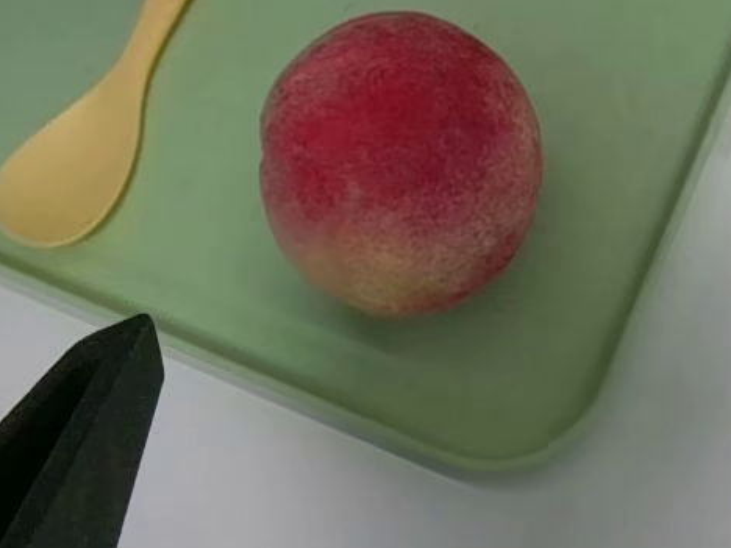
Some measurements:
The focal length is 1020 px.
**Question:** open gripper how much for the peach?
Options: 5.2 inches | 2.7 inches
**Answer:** 2.7 inches

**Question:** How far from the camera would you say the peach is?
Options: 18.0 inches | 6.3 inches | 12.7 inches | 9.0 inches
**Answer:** 9.0 inches

